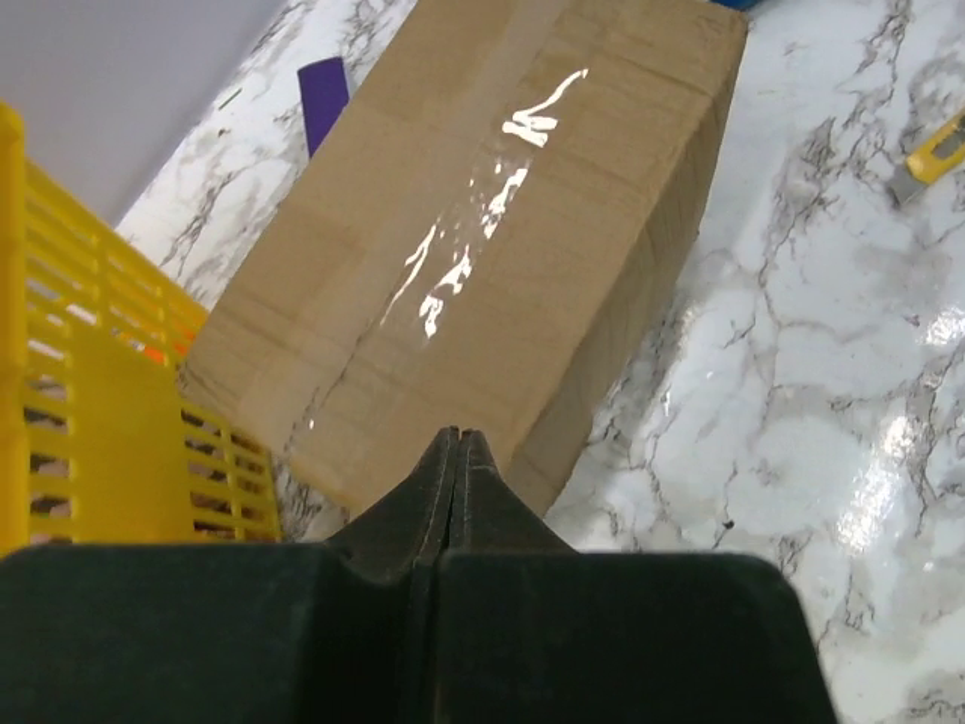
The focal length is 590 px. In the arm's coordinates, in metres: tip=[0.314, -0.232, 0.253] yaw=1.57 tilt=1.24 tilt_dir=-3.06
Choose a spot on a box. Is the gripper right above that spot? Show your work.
Box: at (471, 257)
Where the gripper would land: (565, 528)
Gap right in the image ≈ -0.011 m
Gap up in the image ≈ 0.085 m
Image right, in the arm's axes = (cos(yaw), sin(yaw)) = (cos(1.57), sin(1.57)) = (0.001, 1.000)
Image up, in the arm's axes = (-sin(yaw), cos(yaw)) = (-1.000, 0.001)
Move = gap right · image right + gap up · image up = -0.011 · (0.001, 1.000) + 0.085 · (-1.000, 0.001) = (-0.085, -0.011) m
Target = tip + move = (0.314, -0.232) + (-0.085, -0.011) = (0.229, -0.243) m
Distance to move = √((-0.085)² + (-0.011)²) = 0.086 m
Lined up (within 0.02 m)? 0.086 ≥ 0.02, so no
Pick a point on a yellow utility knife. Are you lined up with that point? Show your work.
Yellow utility knife: at (940, 154)
Where the gripper would land: (565, 528)
Gap right in the image ≈ 0.253 m
Gap up in the image ≈ 0.223 m
Image right, in the arm's axes = (cos(yaw), sin(yaw)) = (cos(1.57), sin(1.57)) = (0.001, 1.000)
Image up, in the arm's axes = (-sin(yaw), cos(yaw)) = (-1.000, 0.001)
Move = gap right · image right + gap up · image up = 0.253 · (0.001, 1.000) + 0.223 · (-1.000, 0.001) = (-0.223, 0.253) m
Target = tip + move = (0.314, -0.232) + (-0.223, 0.253) = (0.091, 0.021) m
Distance to move = √((-0.223)² + 0.253²) = 0.337 m
Lined up (within 0.02 m)? 0.337 ≥ 0.02, so no
